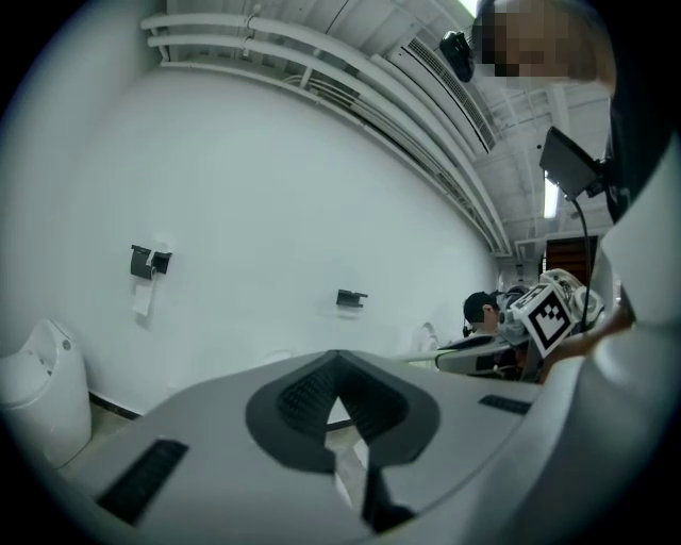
Query: What's the camera depth reading for the surface at column 422, row 228 in centimetres?
Result: 154.4
Query: Estimate, in the real 3D scene, the distance from the surface at column 381, row 234 to the surface at column 410, row 209. [centimetres]
Result: 53.5
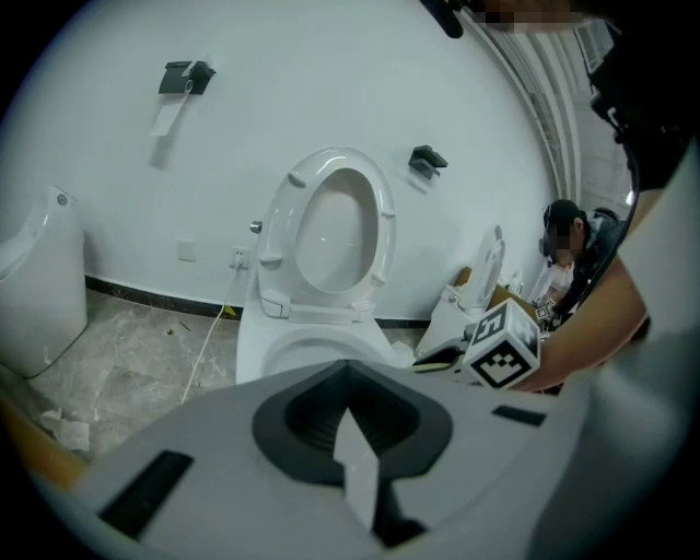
Query: What's the camera depth reading for the surface at column 233, row 200 in centimetres?
Result: 54.7
Query: Estimate, in the real 3D scene, the distance from the surface at column 283, row 316 to the surface at column 427, row 161. [centimetres]
Result: 94.4
